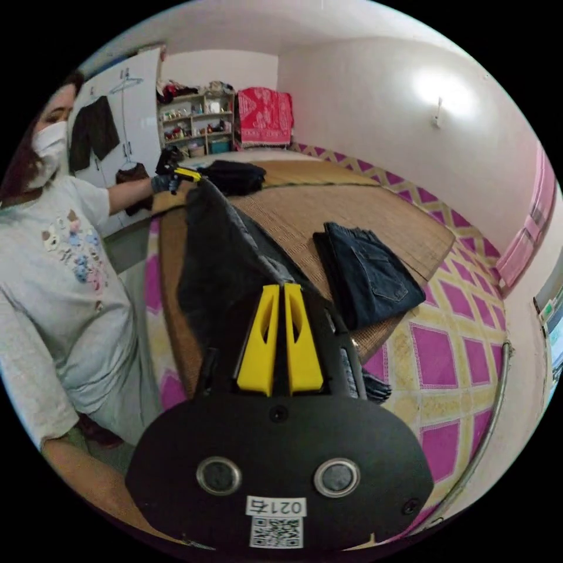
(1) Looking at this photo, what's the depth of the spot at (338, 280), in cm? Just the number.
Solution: 45.7
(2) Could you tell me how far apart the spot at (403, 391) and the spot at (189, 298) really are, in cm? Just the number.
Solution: 58.4
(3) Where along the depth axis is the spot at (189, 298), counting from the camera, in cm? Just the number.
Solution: 38.9
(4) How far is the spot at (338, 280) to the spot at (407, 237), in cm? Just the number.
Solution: 68.0
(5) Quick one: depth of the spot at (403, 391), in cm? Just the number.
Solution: 29.1
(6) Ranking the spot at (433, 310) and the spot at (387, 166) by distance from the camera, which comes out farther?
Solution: spot at (387, 166)
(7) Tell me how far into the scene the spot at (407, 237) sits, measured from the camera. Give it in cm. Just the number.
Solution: 76.9
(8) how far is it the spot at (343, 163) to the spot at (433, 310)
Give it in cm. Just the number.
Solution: 226.6
